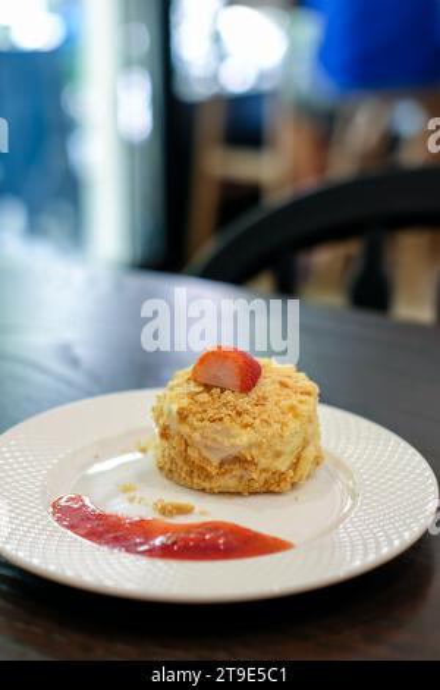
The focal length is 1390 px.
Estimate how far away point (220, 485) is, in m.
0.661
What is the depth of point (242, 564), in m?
0.578
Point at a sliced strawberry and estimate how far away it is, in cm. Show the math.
Pixel: (228, 369)
Edges: (194, 366), (260, 373)
Apparent size = √((260 - 194)² + (373 - 366)²) = 66 px
Actual size ≈ 3.2 cm
Depth = focal length × actual size / apparent size = 1390 × 3.2 / 66 = 67.4 cm
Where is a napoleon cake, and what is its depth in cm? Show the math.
Pixel: (238, 425)
Edges: (156, 423), (319, 427)
Apparent size = √((319 - 156)² + (427 - 423)²) = 163 px
Actual size ≈ 7.8 cm
Depth = focal length × actual size / apparent size = 1390 × 7.8 / 163 = 66.5 cm
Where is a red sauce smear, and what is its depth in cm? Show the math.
Pixel: (163, 533)
Edges: (55, 518), (289, 548)
Apparent size = √((289 - 55)² + (548 - 518)²) = 236 px
Actual size ≈ 10.3 cm
Depth = focal length × actual size / apparent size = 1390 × 10.3 / 236 = 60.7 cm
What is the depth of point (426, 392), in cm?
81.7
